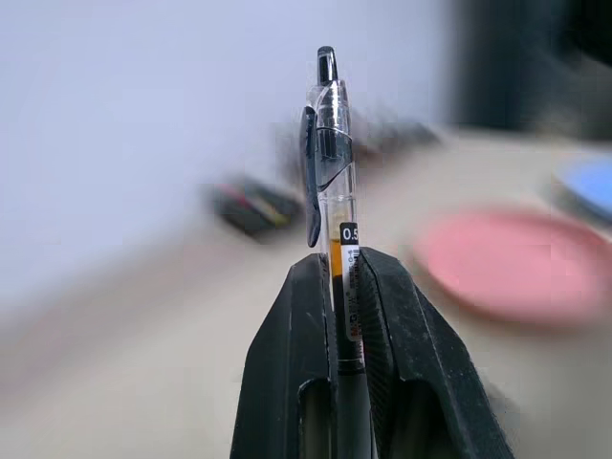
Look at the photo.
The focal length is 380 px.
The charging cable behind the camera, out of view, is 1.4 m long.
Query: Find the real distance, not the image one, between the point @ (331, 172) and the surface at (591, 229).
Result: 49.0 cm
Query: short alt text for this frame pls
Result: Gripper holding a clear pen
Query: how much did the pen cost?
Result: Can't tell the pen's price from the photo.
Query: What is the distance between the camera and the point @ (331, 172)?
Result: 10.3 cm
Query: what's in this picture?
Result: A black two-fingered gripper is holding a clear click pen upright over a pale surface, with a blurry pink round object, a blue one and some dark items in the background.
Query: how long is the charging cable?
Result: The charging cable is 1.4 m long, per the note.
